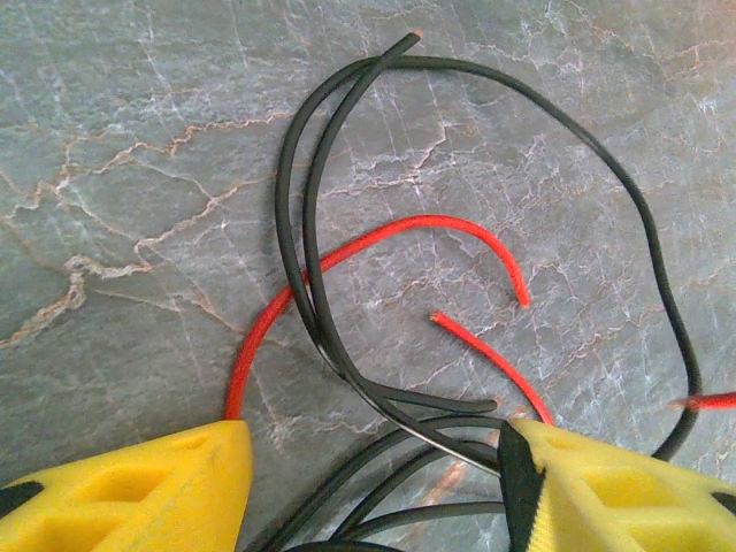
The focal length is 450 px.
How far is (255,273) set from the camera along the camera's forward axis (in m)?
0.104

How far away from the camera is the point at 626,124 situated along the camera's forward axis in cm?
20.2

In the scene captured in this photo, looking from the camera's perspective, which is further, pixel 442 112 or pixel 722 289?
pixel 722 289

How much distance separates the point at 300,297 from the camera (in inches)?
4.16

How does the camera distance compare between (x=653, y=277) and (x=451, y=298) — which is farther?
(x=653, y=277)

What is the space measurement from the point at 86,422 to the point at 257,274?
0.044 m

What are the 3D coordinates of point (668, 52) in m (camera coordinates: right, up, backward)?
(0.158, 0.116, -0.231)

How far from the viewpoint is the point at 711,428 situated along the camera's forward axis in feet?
0.738

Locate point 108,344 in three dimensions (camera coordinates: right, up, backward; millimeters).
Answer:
(-49, -13, -87)

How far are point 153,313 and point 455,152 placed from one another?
0.099m

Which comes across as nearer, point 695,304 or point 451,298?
point 451,298

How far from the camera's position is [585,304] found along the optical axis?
174mm

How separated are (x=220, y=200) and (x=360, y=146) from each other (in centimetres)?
4.2

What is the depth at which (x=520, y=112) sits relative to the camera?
0.528 feet

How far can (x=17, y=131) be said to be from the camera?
81mm

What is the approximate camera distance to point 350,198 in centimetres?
11.9

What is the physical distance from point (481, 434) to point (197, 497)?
0.092 meters

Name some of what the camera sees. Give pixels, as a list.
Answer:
- red cable (344, 255)
